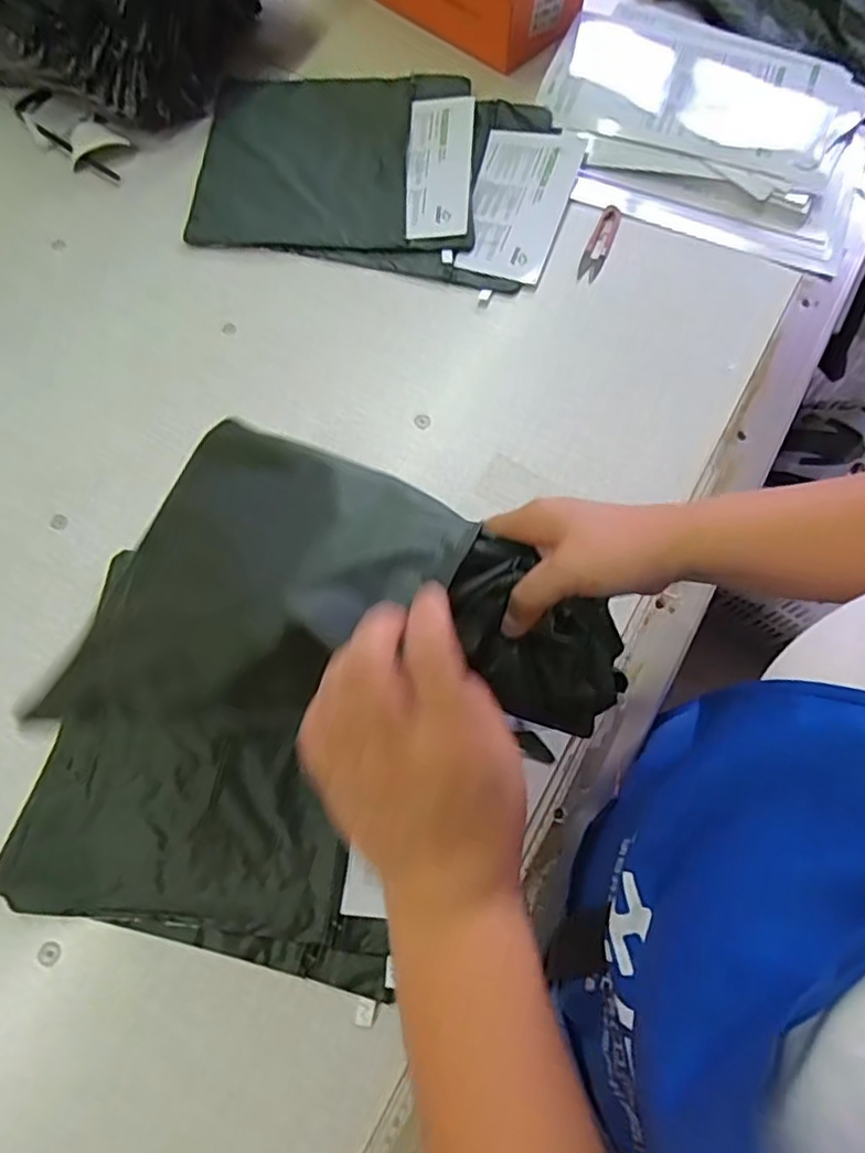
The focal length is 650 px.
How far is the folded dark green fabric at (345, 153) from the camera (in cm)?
71.5
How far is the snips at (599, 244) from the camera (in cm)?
68.6
